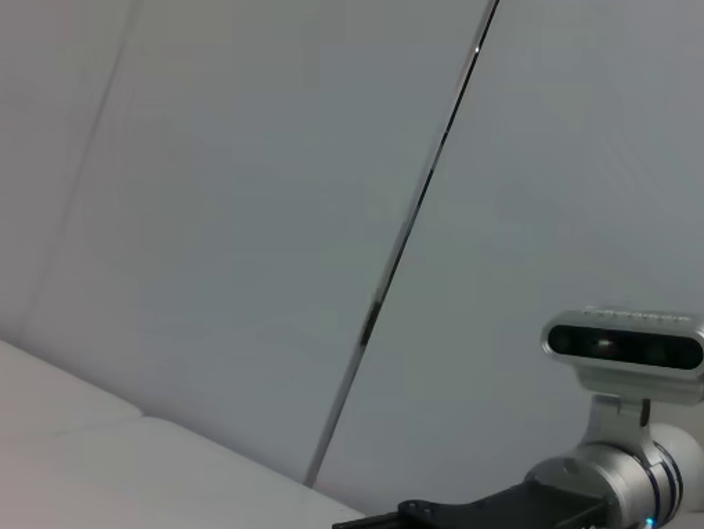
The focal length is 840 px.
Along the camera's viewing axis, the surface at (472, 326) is 834 millimetres out.
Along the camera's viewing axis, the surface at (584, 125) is 813 millimetres out.
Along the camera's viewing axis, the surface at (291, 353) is 884 millimetres out.
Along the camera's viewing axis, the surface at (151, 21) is 944 millimetres out.
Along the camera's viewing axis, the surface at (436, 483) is 839 millimetres out.
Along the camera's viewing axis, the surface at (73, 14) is 971 millimetres out.
